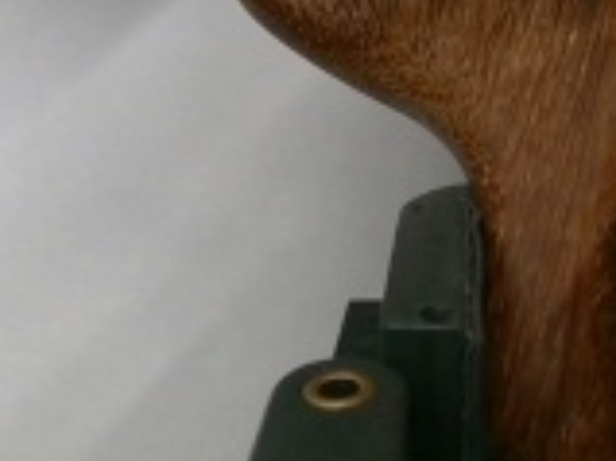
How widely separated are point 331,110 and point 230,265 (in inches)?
1.66

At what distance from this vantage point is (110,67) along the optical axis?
21.0cm

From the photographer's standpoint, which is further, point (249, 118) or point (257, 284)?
point (249, 118)

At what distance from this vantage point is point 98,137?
200 mm

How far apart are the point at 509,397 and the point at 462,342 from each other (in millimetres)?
16

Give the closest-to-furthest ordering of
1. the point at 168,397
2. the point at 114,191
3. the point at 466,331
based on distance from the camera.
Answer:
the point at 466,331, the point at 168,397, the point at 114,191

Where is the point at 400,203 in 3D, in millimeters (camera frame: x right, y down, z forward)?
(20, -6, 176)

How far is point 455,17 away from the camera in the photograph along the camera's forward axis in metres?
0.086

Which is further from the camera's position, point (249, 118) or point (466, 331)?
point (249, 118)

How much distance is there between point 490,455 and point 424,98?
3.7cm

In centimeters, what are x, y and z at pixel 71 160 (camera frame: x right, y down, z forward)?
(-5.1, -1.6, 19.9)

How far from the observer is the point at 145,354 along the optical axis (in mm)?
171

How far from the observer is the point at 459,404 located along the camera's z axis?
71mm

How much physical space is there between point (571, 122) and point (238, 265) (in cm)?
10.2

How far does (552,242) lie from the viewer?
85 mm

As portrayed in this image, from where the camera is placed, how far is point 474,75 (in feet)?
0.283

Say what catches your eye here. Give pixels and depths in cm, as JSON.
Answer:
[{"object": "handle", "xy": [552, 327], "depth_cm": 8.4}]

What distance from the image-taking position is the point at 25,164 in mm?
201
